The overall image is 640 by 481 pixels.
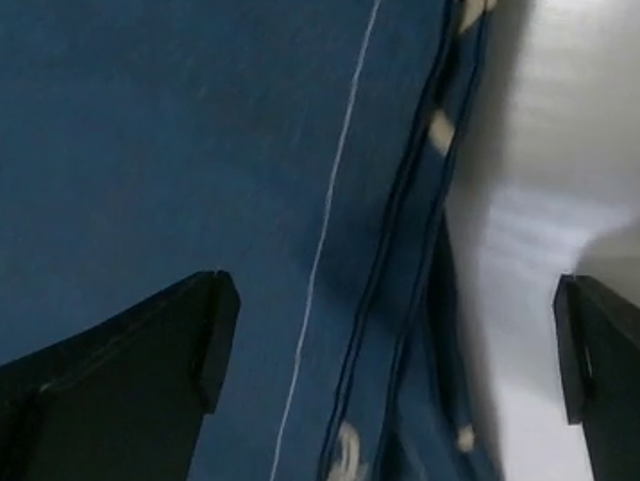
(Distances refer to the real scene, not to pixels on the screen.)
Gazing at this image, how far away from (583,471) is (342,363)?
63 mm

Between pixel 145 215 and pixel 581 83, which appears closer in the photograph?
pixel 581 83

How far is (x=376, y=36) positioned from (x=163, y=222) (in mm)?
96

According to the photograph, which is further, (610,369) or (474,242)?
(474,242)

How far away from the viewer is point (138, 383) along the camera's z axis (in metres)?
0.11

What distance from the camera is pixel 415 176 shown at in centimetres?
14.7

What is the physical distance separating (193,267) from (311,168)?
0.06 metres

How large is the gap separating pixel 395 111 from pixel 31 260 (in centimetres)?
16.4

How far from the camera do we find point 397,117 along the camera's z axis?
0.467 ft

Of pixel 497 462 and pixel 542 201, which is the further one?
pixel 497 462

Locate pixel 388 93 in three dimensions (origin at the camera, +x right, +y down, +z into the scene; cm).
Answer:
(1.4, -3.0, 14.3)

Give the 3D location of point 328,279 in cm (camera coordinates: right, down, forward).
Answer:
(0.2, 0.9, 17.2)

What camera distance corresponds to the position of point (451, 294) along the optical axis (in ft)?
0.53

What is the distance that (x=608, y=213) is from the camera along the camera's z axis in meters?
0.13

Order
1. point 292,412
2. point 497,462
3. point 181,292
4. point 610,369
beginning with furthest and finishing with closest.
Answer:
point 292,412, point 497,462, point 181,292, point 610,369

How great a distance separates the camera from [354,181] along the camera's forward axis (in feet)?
0.51

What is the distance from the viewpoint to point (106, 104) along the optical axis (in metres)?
0.21

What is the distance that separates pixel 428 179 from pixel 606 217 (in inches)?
1.47

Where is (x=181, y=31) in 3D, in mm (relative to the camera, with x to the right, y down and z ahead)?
(-35, -53, 181)

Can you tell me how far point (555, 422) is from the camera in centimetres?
16.0

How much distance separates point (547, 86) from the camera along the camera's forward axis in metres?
0.13

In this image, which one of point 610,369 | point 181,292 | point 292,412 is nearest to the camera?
point 610,369

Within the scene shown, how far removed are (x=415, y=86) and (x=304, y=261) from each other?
58mm
